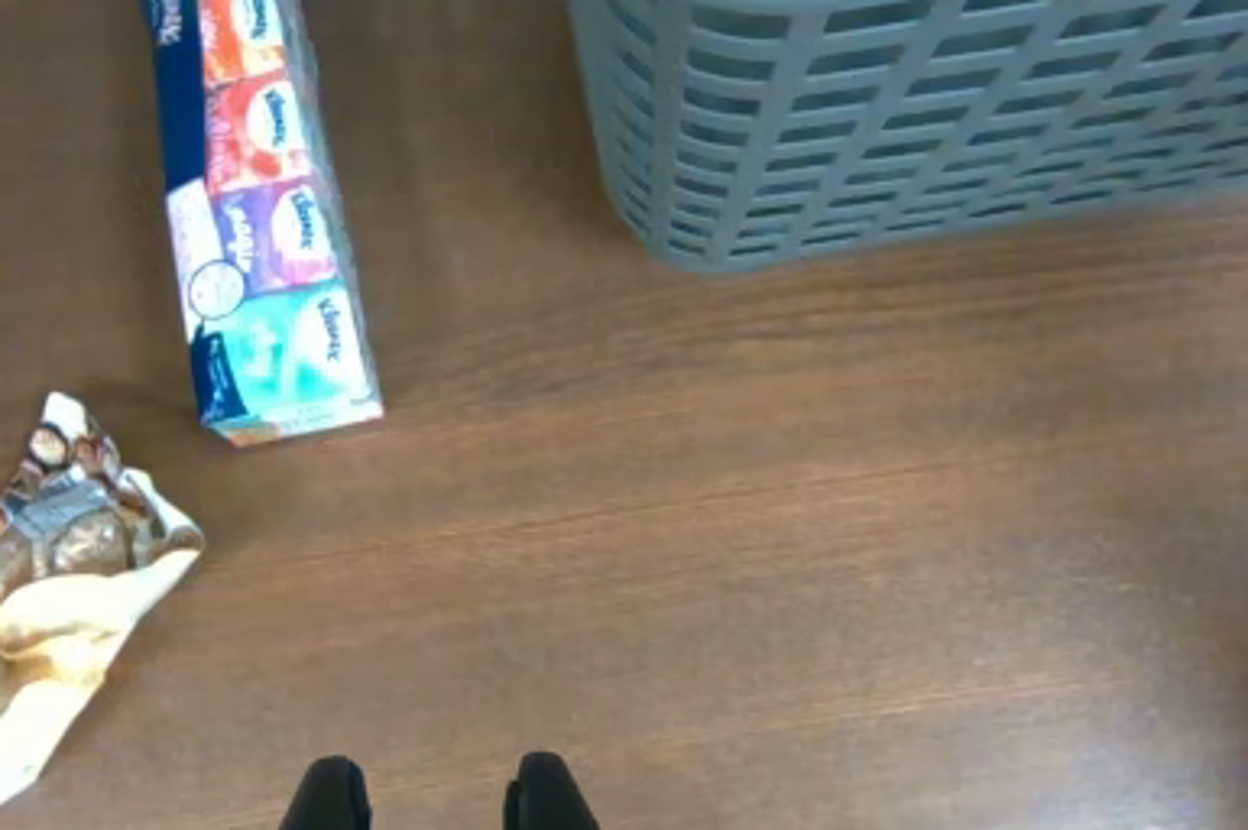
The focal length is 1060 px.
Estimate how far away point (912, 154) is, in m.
0.364
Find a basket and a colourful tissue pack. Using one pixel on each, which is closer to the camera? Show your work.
Basket: at (918, 47), depth ≈ 28.2 cm
Colourful tissue pack: at (254, 212), depth ≈ 47.0 cm
Comparison: 28.2 < 47.0
Answer: basket
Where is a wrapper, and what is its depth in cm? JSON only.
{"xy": [82, 552], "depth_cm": 44.4}
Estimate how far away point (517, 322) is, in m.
0.508
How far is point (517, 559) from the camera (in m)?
0.481
